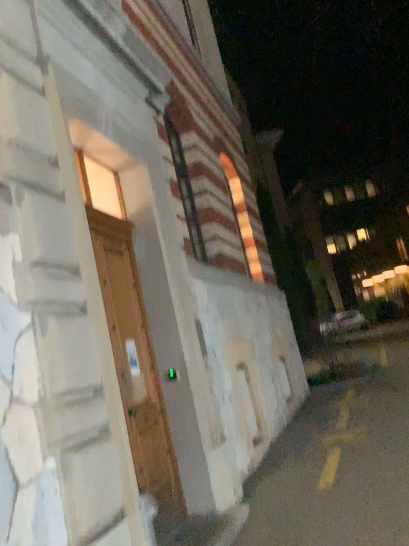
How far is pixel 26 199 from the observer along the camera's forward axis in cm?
368

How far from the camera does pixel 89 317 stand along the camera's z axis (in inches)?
155

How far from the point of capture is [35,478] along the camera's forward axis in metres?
3.16

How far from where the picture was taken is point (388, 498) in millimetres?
5028

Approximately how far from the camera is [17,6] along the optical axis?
4072 millimetres

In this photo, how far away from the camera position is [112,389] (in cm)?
403

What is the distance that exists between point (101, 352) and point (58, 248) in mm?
725

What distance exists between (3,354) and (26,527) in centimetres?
83

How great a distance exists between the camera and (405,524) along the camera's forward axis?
179 inches

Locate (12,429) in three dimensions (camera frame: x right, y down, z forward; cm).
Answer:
(-95, 77, 305)

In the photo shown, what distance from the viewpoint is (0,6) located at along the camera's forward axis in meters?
3.94

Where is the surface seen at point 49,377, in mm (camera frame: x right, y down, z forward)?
(-874, 588, 3459)

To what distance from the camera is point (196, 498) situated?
5.02m

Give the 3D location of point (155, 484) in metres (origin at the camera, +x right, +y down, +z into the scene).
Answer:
(-0.37, 1.57, 4.65)
